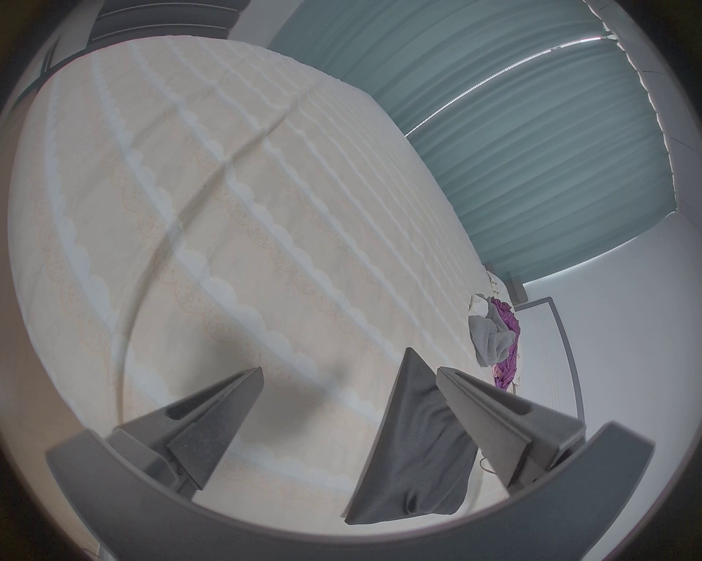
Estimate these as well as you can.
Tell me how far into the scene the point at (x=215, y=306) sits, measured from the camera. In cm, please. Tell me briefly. In this image, the depth of the point at (x=215, y=306) is roughly 11.5 cm.
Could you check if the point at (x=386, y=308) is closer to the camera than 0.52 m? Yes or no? Yes.
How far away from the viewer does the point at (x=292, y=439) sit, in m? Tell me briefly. Measured from the camera, the point at (x=292, y=439) is 0.114 m away.
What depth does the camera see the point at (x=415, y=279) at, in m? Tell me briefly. The z-distance from the camera to the point at (x=415, y=279) is 0.329 m.
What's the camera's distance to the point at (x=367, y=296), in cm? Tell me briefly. The camera sees the point at (x=367, y=296) at a depth of 22.7 cm.
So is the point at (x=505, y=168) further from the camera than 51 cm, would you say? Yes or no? Yes.
